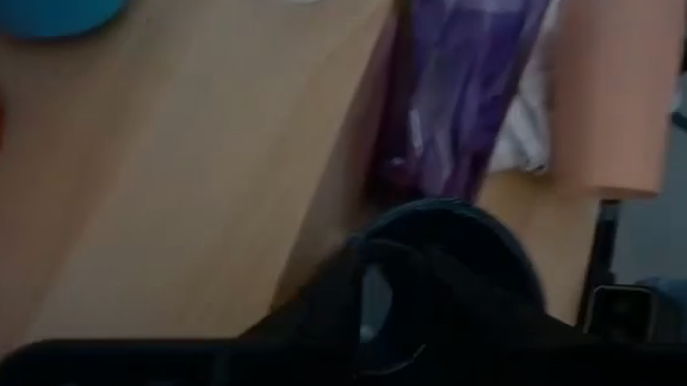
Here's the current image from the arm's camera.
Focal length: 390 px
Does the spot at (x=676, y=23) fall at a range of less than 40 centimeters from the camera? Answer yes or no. yes
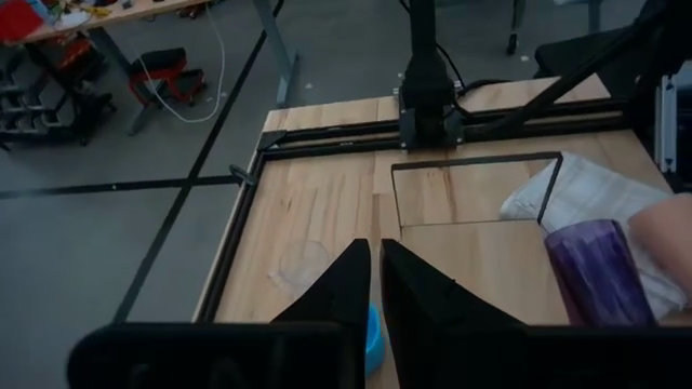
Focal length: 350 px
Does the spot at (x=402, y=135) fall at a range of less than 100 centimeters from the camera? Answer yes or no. yes
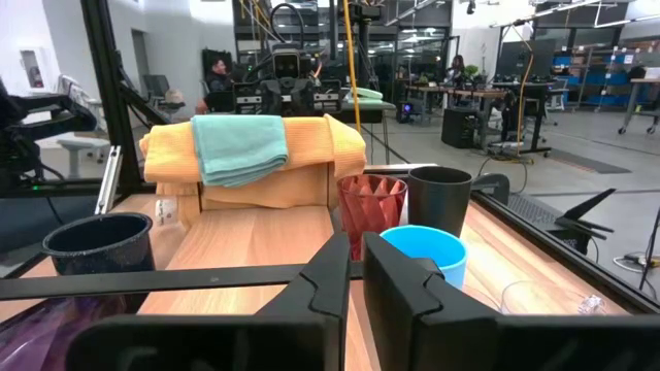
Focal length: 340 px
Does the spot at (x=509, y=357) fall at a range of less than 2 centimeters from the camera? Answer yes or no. no
